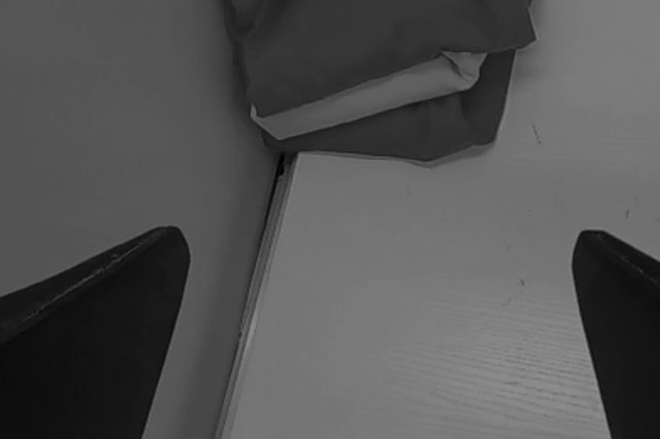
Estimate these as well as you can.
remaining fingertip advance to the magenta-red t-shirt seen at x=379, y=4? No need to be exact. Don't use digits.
two hundred ninety-one millimetres
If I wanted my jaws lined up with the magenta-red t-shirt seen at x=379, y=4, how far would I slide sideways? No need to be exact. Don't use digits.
left by thirteen millimetres
